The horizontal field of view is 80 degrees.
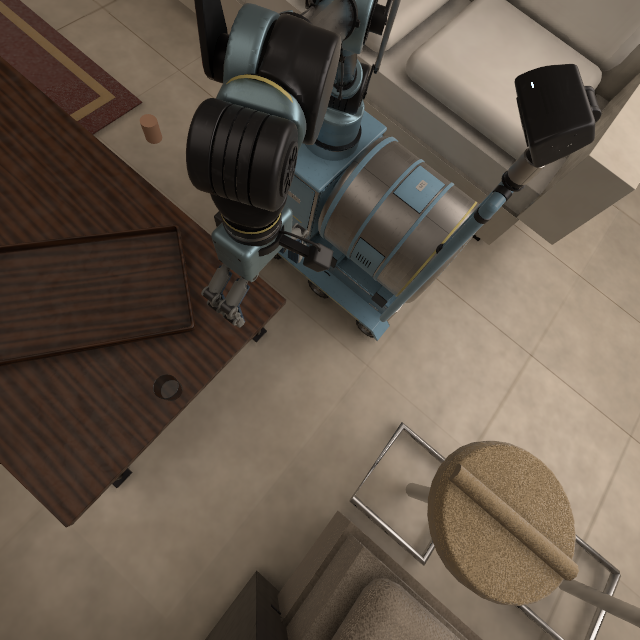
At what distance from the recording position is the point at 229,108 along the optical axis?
0.30 m

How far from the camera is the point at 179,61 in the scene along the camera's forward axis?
6.870ft

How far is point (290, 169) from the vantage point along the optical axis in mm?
321

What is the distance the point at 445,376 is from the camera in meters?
1.77

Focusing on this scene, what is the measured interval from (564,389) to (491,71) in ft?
4.92

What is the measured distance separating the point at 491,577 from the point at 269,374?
3.434 ft

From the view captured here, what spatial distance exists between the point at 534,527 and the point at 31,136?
78.95 inches

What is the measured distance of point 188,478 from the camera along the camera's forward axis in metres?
1.47

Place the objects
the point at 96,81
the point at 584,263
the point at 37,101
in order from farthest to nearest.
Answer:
the point at 584,263, the point at 96,81, the point at 37,101

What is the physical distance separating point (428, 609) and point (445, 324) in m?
1.16

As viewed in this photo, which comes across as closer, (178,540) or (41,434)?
(41,434)

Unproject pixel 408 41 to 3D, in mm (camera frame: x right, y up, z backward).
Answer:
(416, 1310, -1775)

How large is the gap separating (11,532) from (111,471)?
64.6cm

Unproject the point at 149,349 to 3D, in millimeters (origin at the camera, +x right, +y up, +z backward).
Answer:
(-538, -93, -1192)

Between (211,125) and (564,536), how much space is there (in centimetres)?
118.8

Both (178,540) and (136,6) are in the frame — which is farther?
(136,6)

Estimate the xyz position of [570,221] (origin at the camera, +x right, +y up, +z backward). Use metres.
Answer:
(1.040, 0.409, -1.567)

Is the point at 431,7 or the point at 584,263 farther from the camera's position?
the point at 584,263

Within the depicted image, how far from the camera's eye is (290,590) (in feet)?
4.17

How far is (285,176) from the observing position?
0.32m

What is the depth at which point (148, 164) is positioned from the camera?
6.124 ft

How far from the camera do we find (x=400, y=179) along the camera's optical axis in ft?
3.98

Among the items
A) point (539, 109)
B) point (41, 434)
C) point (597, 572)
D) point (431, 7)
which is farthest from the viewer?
point (431, 7)
